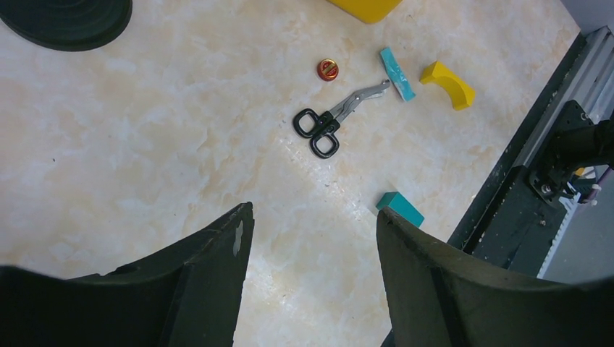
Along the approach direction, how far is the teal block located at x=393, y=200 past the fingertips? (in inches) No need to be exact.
5 in

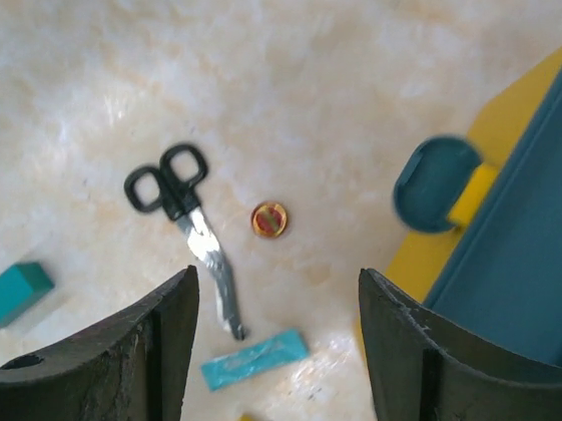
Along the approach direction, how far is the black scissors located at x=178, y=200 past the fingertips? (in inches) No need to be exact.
5 in

